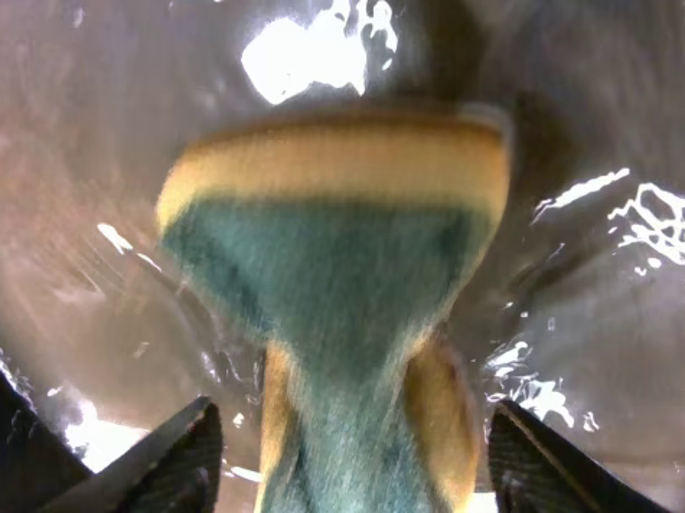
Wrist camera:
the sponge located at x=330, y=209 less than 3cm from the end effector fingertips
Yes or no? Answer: No
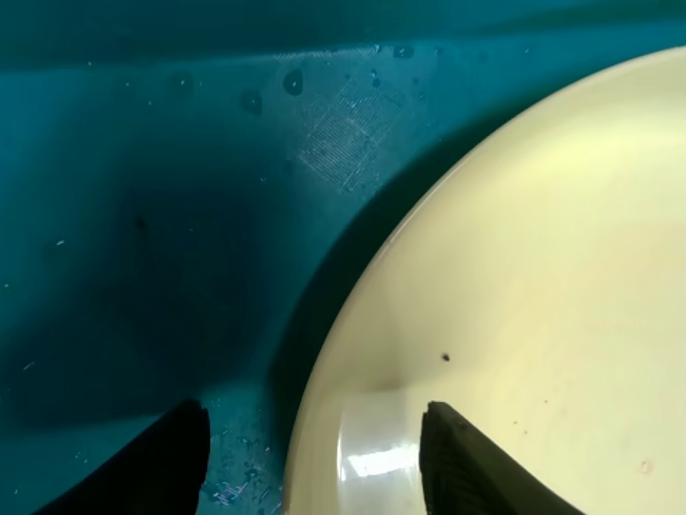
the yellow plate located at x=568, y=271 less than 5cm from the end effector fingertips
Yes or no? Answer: No
